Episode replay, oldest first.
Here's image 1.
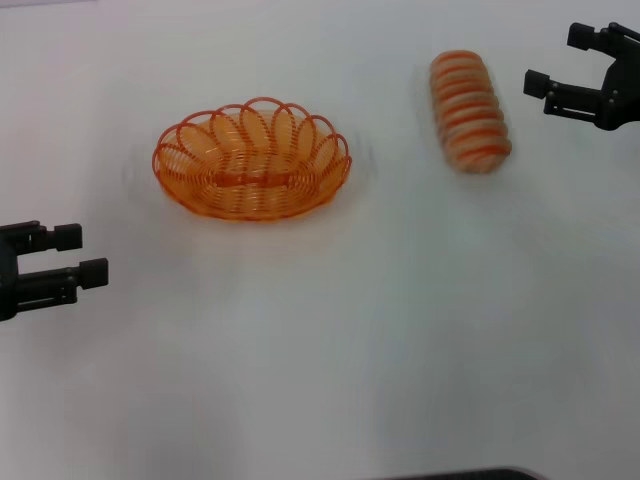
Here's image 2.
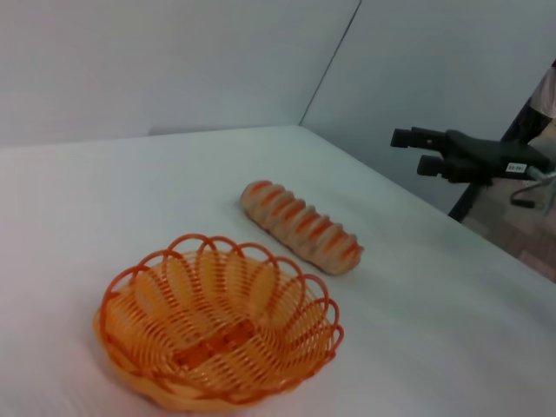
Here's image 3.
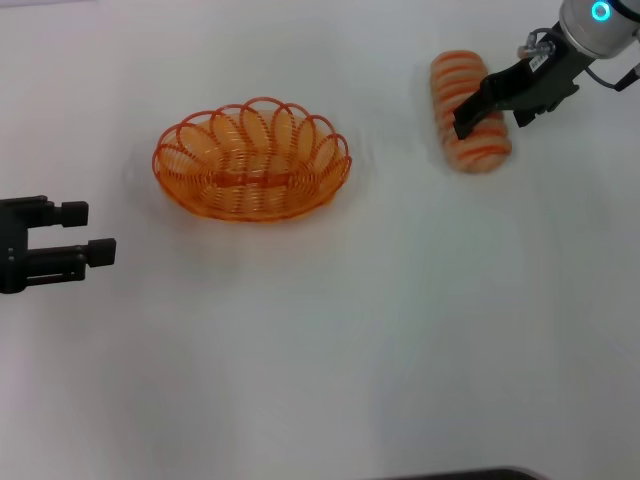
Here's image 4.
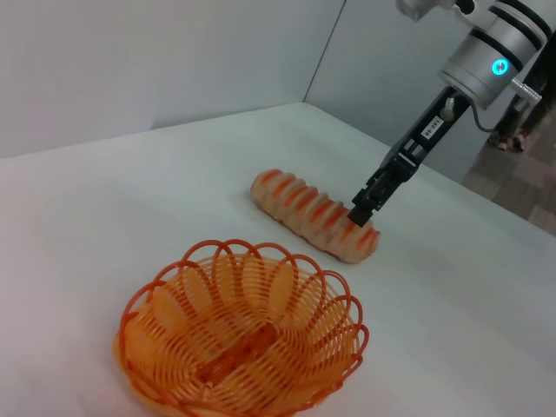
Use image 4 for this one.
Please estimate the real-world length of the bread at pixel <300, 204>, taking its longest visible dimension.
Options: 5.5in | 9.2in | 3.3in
5.5in
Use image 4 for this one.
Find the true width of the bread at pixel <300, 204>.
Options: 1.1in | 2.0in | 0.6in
2.0in
